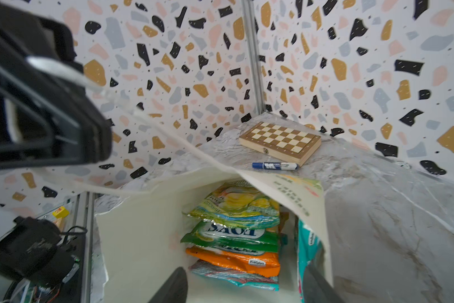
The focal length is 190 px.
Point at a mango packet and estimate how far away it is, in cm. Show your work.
Location: (263, 264)
Edge pixels: (199, 258), (279, 265)
Size in pixels = √((279 − 199)² + (265 − 258)²) = 80 px
Physical size ≈ 11.2 cm
Distance from the camera = focal length × physical size / size in pixels = 190 × 11.2 / 80 = 26.6 cm
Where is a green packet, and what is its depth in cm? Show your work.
Location: (208, 234)
Edge pixels: (188, 233), (278, 239)
Size in pixels = √((278 − 188)² + (239 − 233)²) = 90 px
Physical size ≈ 13.2 cm
Distance from the camera = focal length × physical size / size in pixels = 190 × 13.2 / 90 = 27.9 cm
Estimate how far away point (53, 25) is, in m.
0.11
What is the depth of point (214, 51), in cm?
69.2
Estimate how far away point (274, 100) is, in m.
0.81
